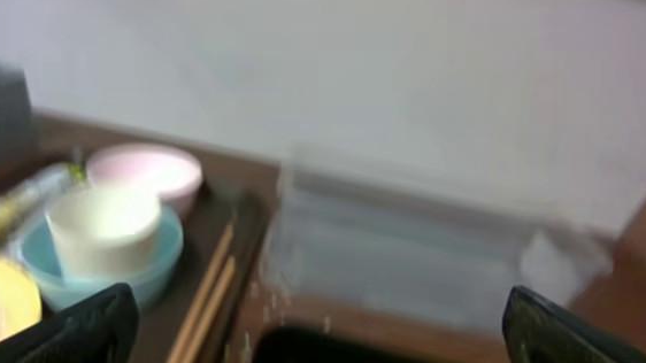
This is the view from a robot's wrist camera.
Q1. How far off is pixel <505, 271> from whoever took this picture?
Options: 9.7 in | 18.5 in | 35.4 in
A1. 18.5 in

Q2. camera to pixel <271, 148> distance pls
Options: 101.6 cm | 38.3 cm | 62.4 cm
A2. 62.4 cm

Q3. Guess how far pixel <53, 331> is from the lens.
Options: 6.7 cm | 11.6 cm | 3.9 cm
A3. 6.7 cm

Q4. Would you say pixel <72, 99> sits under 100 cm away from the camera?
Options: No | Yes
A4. Yes

